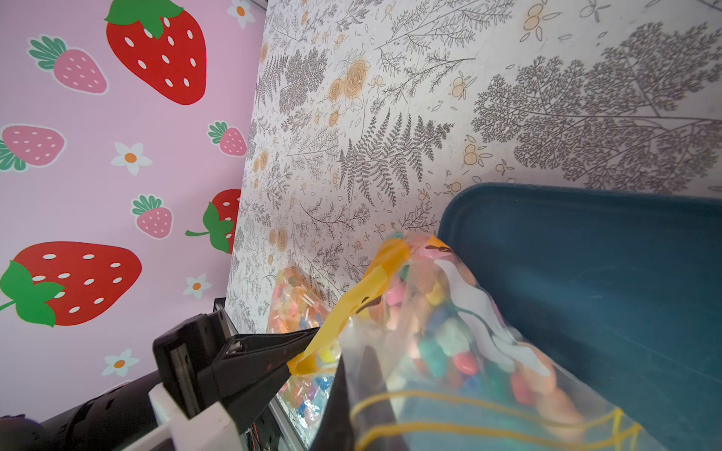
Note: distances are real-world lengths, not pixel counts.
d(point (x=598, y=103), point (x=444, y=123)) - 4.1 in
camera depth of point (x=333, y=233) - 13.3 in
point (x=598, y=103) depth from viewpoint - 6.1 in
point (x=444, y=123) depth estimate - 9.1 in
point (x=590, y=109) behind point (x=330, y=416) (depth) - 3.6 in
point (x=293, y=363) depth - 6.2 in
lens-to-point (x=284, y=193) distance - 17.6 in
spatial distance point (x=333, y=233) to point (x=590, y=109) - 10.5 in
